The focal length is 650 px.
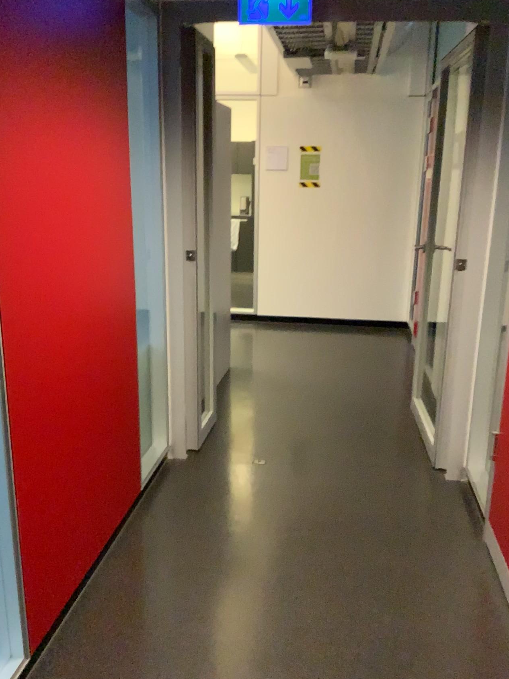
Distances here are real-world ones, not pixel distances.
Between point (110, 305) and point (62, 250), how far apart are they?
471 mm

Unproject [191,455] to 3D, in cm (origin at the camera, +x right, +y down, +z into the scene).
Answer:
(-33, 62, 343)

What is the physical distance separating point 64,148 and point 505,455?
1871 millimetres

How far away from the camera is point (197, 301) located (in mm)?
3413

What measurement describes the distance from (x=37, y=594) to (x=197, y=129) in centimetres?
219

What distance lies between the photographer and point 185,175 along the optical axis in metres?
3.12

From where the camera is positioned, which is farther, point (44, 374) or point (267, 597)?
point (267, 597)

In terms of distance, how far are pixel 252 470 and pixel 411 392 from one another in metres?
1.36

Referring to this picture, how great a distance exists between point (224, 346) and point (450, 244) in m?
1.82

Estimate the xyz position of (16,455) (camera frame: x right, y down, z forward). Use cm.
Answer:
(-65, 32, 177)

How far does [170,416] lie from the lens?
3.15 meters

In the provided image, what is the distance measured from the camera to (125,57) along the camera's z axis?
103 inches

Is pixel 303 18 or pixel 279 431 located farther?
pixel 279 431

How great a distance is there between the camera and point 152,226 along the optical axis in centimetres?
294

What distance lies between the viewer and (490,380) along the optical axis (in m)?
2.80

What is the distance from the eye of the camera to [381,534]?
2.72 meters

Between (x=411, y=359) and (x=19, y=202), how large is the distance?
309 centimetres

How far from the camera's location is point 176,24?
2928mm

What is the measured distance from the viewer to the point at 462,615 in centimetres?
222

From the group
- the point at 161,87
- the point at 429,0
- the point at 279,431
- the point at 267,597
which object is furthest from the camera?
the point at 279,431

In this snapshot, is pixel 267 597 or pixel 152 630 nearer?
pixel 152 630

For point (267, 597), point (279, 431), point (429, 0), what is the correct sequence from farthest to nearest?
1. point (279, 431)
2. point (429, 0)
3. point (267, 597)

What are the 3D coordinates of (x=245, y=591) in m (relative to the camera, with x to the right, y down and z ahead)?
(-0.03, 0.91, 2.33)
